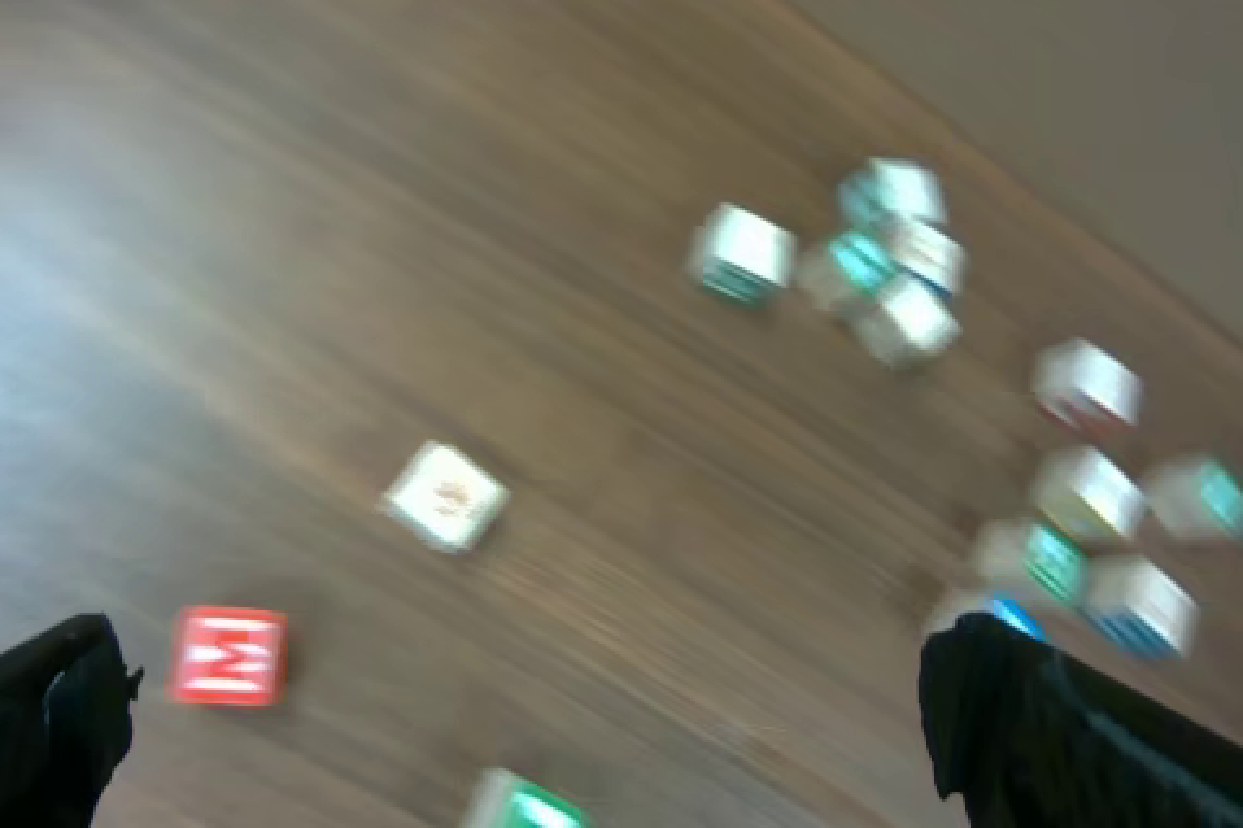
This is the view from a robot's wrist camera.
To narrow the gap between the red-faced cube at column 229, row 647 and the blue-faced cube at column 740, row 245 by nudging only the blue-faced cube at column 740, row 245, which side of the blue-faced cube at column 740, row 245 do you touch, right or left, in the camera's view?
right
If someone looked at this image through the back of the sheet, on which side of the red-faced cube at column 229, row 647 would they see the blue-faced cube at column 740, row 245, left or right?
left
In pixel coordinates with the origin at the top-left and y increasing downward, which has the larger y value: the red-faced cube at column 229, row 647 or the blue-faced cube at column 740, row 245?
the red-faced cube
